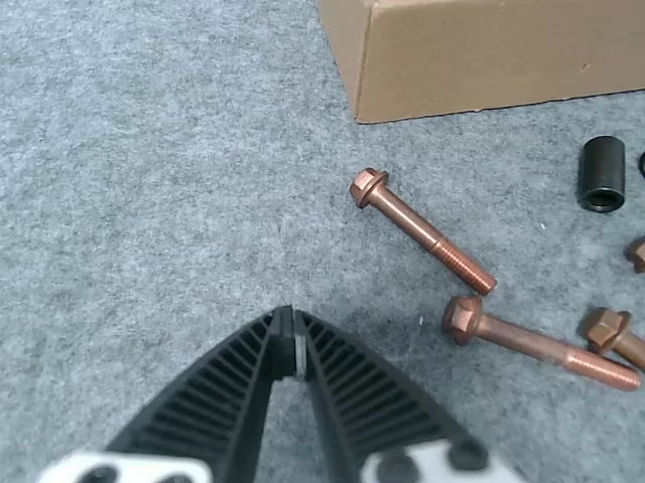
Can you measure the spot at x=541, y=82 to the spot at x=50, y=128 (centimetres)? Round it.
Around 25 cm, point to point.

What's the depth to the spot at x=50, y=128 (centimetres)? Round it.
Roughly 23 cm from the viewpoint.

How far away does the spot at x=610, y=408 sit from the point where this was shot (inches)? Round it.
Maybe 7 in.

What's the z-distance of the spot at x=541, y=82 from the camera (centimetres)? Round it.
Its depth is about 23 cm.

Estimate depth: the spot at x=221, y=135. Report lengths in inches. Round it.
It's 9 in away.

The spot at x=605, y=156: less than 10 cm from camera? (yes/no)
No

